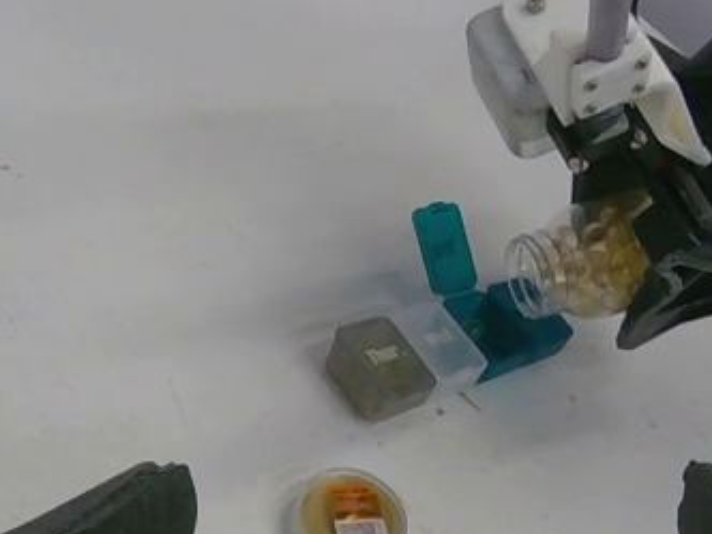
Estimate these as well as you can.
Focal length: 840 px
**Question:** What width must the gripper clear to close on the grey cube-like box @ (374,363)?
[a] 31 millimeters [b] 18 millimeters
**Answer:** a

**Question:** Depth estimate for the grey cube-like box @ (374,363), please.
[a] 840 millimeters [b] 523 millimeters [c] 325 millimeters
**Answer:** c

